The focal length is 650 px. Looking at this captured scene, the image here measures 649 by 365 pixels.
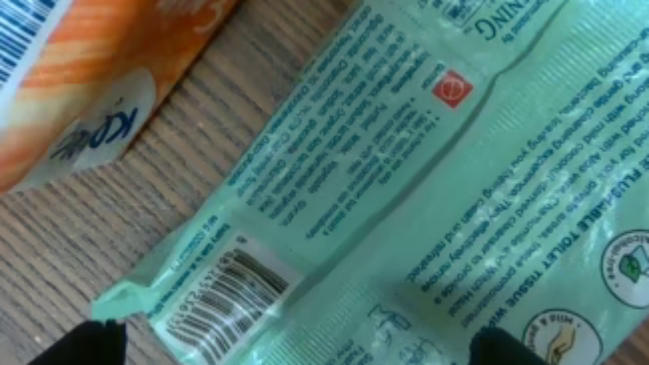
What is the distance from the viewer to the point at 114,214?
143mm

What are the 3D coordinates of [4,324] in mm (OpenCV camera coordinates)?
(-74, 33, 150)

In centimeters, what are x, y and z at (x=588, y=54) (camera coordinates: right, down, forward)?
(4.2, -2.1, 10.3)

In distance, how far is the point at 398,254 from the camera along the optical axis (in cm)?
11.5

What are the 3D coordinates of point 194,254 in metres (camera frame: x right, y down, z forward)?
(-0.024, 0.013, 0.119)

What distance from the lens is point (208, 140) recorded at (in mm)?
137

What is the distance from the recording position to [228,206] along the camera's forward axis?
0.383 feet

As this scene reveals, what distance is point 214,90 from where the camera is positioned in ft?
0.44

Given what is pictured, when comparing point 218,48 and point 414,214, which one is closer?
point 414,214

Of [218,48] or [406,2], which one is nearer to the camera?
[406,2]

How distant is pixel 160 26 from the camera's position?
105 millimetres

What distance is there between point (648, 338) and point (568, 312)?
3.5 cm

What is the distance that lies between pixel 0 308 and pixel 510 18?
127 mm

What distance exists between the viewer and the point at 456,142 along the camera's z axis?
0.362 ft

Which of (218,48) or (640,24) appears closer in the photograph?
(640,24)

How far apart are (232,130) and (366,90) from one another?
0.124 feet

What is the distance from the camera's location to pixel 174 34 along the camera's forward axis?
0.378 ft

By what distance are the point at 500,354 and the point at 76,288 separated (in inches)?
3.90

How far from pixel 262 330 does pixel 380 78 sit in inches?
2.02

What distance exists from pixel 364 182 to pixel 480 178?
0.064ft

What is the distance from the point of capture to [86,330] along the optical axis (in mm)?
89
